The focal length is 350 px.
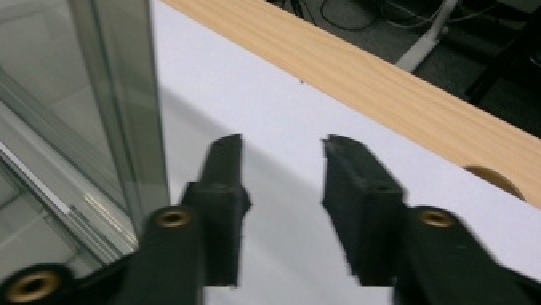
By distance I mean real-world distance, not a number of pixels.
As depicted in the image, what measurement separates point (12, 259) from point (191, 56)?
0.580 ft

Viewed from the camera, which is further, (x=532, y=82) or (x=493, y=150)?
(x=532, y=82)

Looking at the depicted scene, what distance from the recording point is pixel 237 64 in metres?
0.258

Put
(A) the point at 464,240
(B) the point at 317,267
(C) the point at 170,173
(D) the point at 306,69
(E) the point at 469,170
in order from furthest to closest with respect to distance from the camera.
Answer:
1. (D) the point at 306,69
2. (E) the point at 469,170
3. (C) the point at 170,173
4. (B) the point at 317,267
5. (A) the point at 464,240

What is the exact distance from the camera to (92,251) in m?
0.105

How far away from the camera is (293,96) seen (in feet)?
0.802

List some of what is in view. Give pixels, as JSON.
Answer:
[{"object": "lid", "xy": [109, 72]}]

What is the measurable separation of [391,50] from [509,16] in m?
0.597

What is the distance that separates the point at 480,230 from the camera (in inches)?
7.74

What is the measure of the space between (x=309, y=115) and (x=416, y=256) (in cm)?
17.6

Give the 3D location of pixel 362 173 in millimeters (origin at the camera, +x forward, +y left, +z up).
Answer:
(85, -22, -5)

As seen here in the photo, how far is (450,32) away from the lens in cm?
149.9

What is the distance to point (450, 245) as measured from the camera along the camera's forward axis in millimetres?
64

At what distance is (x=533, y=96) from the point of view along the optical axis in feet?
4.347

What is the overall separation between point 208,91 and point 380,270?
7.20 inches

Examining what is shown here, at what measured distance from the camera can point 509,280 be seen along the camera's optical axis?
0.186 ft

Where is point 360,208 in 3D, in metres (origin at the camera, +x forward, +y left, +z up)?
(0.078, -0.020, -0.012)

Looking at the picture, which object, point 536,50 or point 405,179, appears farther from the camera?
point 536,50
